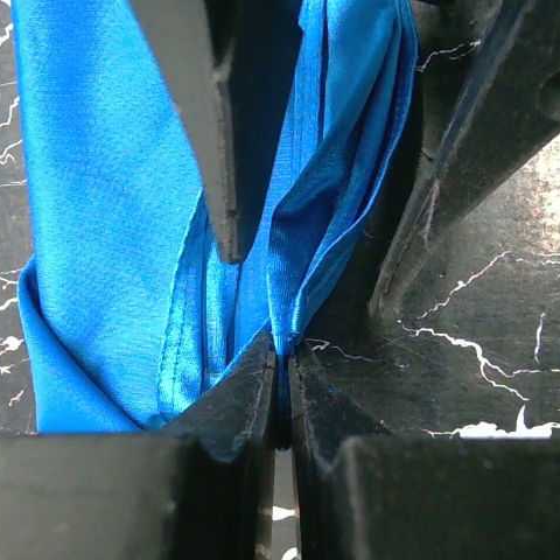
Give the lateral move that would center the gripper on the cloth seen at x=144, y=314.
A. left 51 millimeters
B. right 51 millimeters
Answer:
A. left 51 millimeters
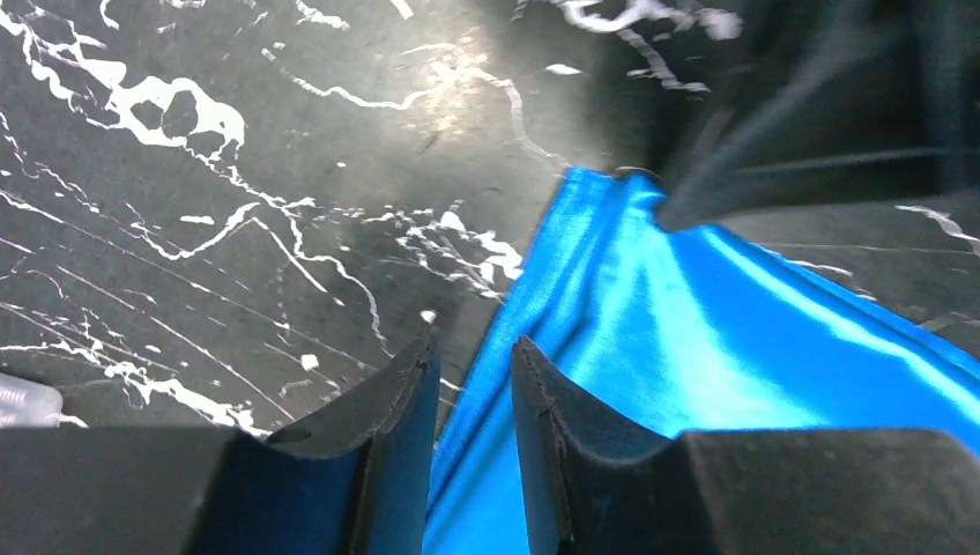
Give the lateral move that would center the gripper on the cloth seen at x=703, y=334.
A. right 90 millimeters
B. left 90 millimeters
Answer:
A. right 90 millimeters
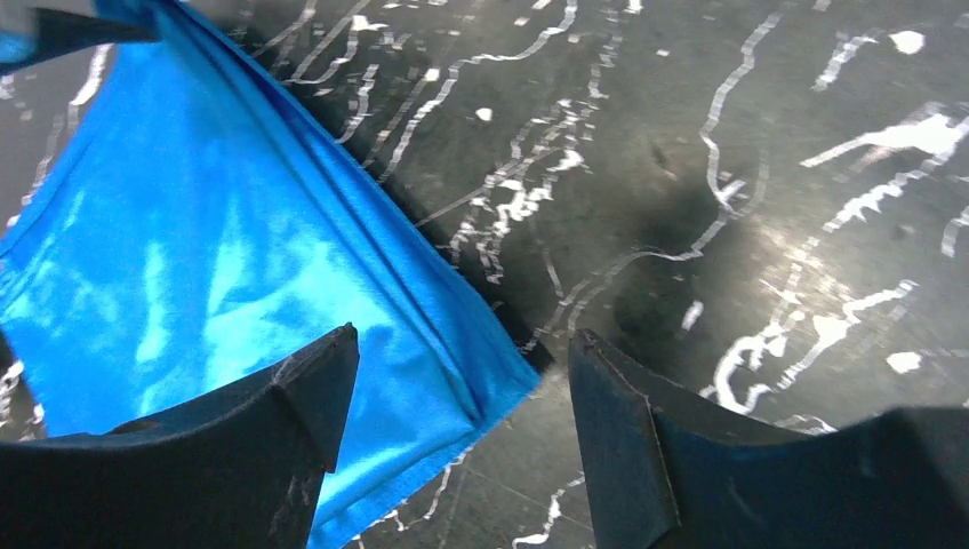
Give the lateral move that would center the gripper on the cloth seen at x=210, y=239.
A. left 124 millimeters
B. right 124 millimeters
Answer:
A. left 124 millimeters
